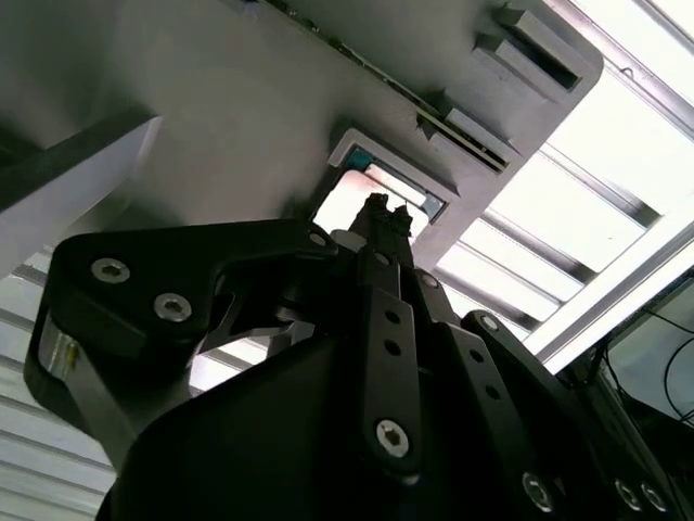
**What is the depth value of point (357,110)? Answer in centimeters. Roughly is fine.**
18 centimeters

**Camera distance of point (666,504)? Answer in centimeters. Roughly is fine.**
8 centimeters

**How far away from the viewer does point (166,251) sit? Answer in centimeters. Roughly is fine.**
9 centimeters

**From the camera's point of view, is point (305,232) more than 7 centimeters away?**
Yes

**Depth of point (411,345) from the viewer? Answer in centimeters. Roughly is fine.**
9 centimeters

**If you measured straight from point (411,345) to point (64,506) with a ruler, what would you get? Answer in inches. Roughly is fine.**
16 inches

